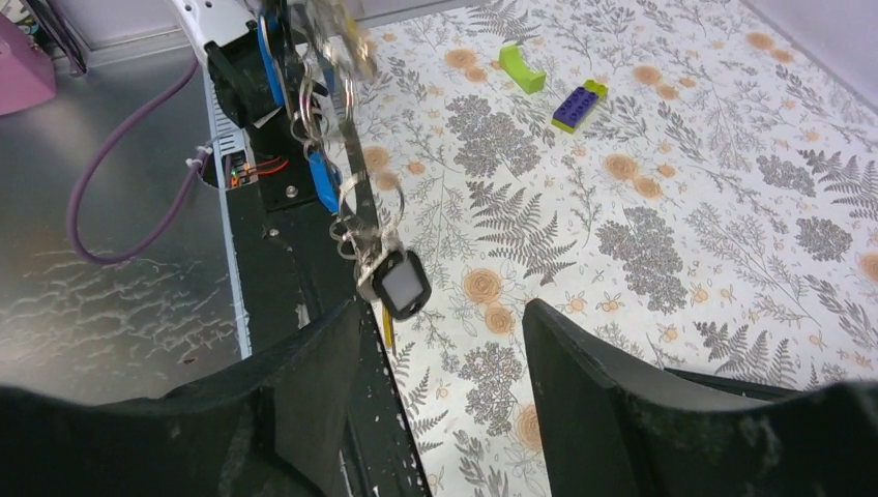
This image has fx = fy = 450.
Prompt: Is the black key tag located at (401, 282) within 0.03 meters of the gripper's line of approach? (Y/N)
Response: Y

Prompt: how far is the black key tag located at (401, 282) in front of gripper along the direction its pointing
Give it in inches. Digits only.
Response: 0.7

